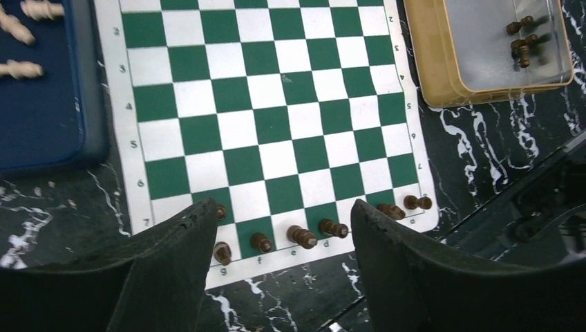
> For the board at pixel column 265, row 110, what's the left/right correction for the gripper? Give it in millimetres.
Best guess: 21mm left.
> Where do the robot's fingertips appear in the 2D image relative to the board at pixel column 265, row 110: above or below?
In the 2D image, the robot's fingertips are below the board at pixel column 265, row 110.
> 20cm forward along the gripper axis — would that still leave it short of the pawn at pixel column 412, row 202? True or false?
false
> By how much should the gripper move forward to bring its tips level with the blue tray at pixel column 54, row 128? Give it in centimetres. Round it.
Around 11cm forward.
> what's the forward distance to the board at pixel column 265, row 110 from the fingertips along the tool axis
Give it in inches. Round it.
7in or so.
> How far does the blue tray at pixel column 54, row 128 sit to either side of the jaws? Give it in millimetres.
Probably 205mm left.
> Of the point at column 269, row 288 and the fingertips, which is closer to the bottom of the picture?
The point at column 269, row 288 is nearer the bottom of the picture than the fingertips.
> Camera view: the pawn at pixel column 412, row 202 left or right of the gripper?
I'm going with right.
